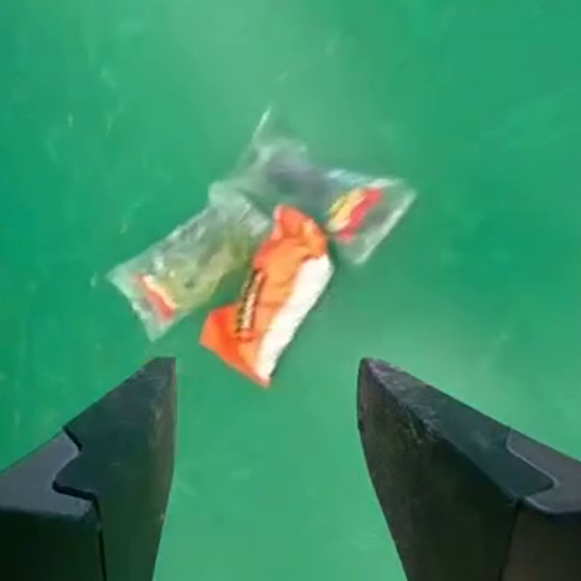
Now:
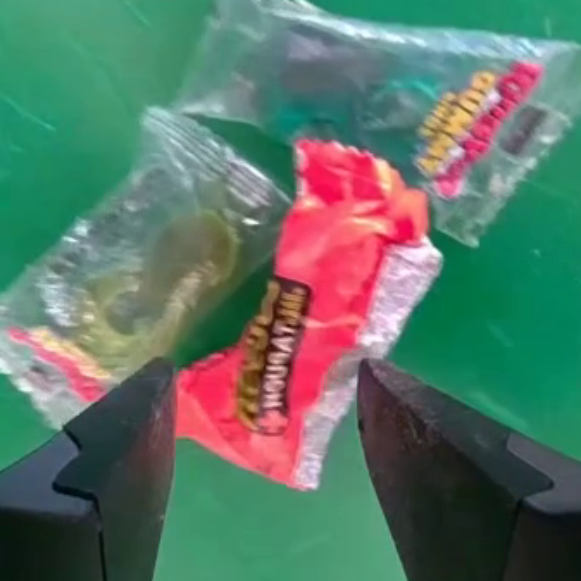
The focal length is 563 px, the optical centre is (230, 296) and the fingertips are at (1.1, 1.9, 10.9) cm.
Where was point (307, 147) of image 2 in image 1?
[281, 210]
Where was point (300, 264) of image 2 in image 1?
[265, 263]
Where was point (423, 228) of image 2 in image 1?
[320, 253]
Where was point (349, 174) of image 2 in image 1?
[295, 225]
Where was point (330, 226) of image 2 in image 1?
[282, 247]
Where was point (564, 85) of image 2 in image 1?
[395, 199]
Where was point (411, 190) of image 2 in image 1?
[321, 236]
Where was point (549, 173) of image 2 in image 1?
[396, 235]
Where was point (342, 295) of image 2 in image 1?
[280, 279]
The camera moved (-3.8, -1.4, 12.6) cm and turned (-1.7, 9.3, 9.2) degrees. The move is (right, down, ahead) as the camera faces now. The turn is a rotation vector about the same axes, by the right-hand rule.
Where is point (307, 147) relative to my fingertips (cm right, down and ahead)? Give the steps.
Match in image 1: (281, 210)
Lens distortion: small
With the camera's turn undone = (281, 210) rotated by (1.7, -9.3, -9.2) degrees = (174, 193)
Parallax in x = 174 - 307 = -133 px
Pixels from centre = 174 - 230 = -56 px
Depth = (focal length · move right - pixels from centre · move ahead) / parallax = (563 · (-3.8) - (-56) · 12.6) / (-133) = (-2139.4 - (-705.6)) / (-133) = -1433.8 / (-133) = 10.8 cm
Right of the camera = (x - centre x) · depth / focal length = (307 - 230) · 10.8 / 563 = 1.5 cm
Down from the camera = (y - centre y) · depth / focal length = (147 - 296) · 10.8 / 563 = -2.9 cm
Offset = (right, down, depth) - fingertips = (1.5, -2.9, 10.8) - (1.1, 1.9, 10.9) = (0.4, -4.8, -0.1) cm
Would the fingertips close on that exact spot? no
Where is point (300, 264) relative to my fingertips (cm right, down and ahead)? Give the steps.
Match in image 1: (265, 263)
Lens distortion: small
With the camera's turn undone = (265, 263) rotated by (1.7, -9.3, -9.2) degrees = (167, 248)
Parallax in x = 167 - 300 = -133 px
Pixels from centre = 167 - 230 = -63 px
Depth = (focal length · move right - pixels from centre · move ahead) / parallax = (563 · (-3.8) - (-63) · 12.6) / (-133) = (-2139.4 - (-793.8)) / (-133) = -1345.6 / (-133) = 10.1 cm
Right of the camera = (x - centre x) · depth / focal length = (300 - 230) · 10.1 / 563 = 1.3 cm
Down from the camera = (y - centre y) · depth / focal length = (264 - 296) · 10.1 / 563 = -0.6 cm
Offset = (right, down, depth) - fingertips = (1.3, -0.6, 10.1) - (1.1, 1.9, 10.9) = (0.2, -2.5, -0.8) cm
Would the fingertips close on that exact spot? no
